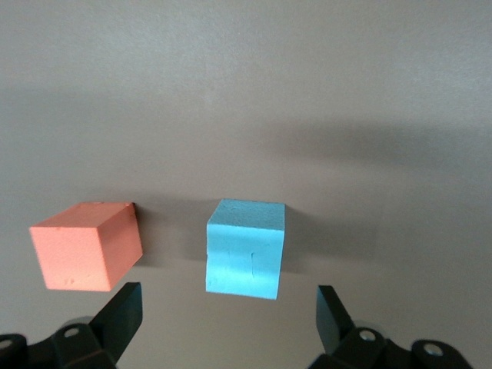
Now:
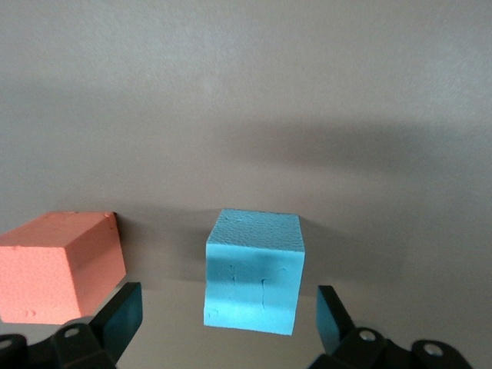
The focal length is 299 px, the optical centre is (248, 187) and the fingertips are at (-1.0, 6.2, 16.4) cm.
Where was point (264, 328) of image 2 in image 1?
[254, 293]
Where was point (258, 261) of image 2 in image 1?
[248, 238]
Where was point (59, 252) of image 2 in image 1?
[92, 231]
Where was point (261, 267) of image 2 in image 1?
[251, 243]
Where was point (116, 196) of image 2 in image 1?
[134, 189]
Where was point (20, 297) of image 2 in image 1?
[61, 268]
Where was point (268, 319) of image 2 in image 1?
[257, 286]
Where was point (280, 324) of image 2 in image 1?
[267, 289]
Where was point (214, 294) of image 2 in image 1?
[214, 265]
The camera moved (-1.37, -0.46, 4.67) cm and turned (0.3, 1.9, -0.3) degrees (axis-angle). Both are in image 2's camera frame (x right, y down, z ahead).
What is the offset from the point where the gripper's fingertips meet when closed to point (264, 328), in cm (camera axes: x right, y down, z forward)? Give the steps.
Match in image 1: (254, 293)
Lens distortion: small
With the camera's turn undone = (254, 293) rotated by (-0.3, -1.9, 0.3) degrees = (244, 295)
Parallax in y = 295 - 328 = -33 px
Pixels from centre = 295 - 187 = 108 px
Depth = (focal length * move down - pixels from centre * move ahead) / parallax = (299 * (-0.46) - 108 * 4.67) / (-33) = (-137.54 - 504.36) / (-33) = -641.9 / (-33) = 19.5 cm
Right of the camera = (x - centre x) * depth / focal length = (264 - 248) * 19.5 / 299 = 1.0 cm
Down from the camera = (y - centre y) * depth / focal length = (328 - 187) * 19.5 / 299 = 9.2 cm
Offset = (right, down, depth) - fingertips = (1.0, 9.2, 19.5) - (-1.0, 6.2, 16.4) = (2.0, 3.0, 3.1) cm
Between the fingers? no
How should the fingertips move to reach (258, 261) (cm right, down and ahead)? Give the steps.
Match in image 1: (248, 238)
Lens distortion: small
With the camera's turn undone = (248, 238) rotated by (-0.3, -1.9, 0.3) degrees = (238, 240)
Parallax in y = 240 - 261 = -21 px
Pixels from centre = 240 - 187 = 53 px
Depth = (focal length * move down - pixels from centre * move ahead) / parallax = (299 * (-0.46) - 53 * 4.67) / (-21) = (-137.54 - 247.51) / (-21) = -385.05 / (-21) = 18.3 cm
Right of the camera = (x - centre x) * depth / focal length = (258 - 248) * 18.3 / 299 = 0.6 cm
Down from the camera = (y - centre y) * depth / focal length = (261 - 187) * 18.3 / 299 = 4.5 cm
Offset = (right, down, depth) - fingertips = (0.6, 4.5, 18.3) - (-1.0, 6.2, 16.4) = (1.6, -1.7, 1.9) cm
Between the fingers? no
